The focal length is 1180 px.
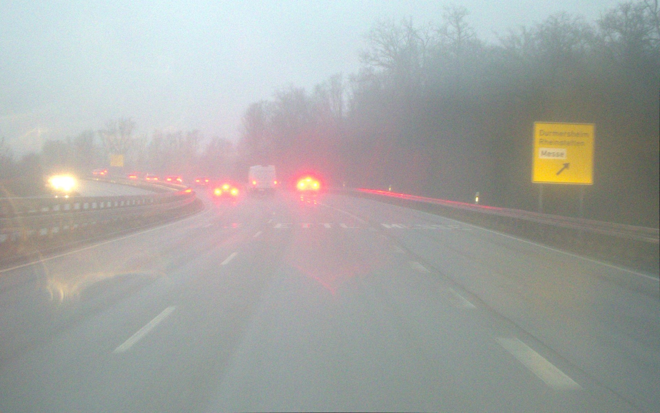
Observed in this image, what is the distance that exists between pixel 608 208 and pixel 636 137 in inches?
108

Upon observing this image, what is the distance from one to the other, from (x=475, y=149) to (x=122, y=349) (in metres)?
34.0

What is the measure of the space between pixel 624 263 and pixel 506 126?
21.5ft

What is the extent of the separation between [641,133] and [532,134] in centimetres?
392

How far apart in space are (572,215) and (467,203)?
3.85 m

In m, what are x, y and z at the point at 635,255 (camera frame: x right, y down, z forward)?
(11.21, 1.93, 43.00)

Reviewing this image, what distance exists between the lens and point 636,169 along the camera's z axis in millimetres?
43108

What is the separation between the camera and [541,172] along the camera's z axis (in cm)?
4350

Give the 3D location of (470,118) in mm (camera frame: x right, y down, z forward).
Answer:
(5323, -3099, 43968)

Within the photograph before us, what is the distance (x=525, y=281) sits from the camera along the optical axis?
43693 millimetres

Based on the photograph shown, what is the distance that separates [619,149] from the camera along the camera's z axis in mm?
43173

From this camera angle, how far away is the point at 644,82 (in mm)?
42799

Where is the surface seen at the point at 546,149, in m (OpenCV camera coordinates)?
(8.05, -1.94, 43.47)

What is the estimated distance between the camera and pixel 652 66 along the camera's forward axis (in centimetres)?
4269

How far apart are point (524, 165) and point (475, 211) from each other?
2482 millimetres

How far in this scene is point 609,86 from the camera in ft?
142

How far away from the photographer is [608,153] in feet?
142

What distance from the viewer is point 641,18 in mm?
42693
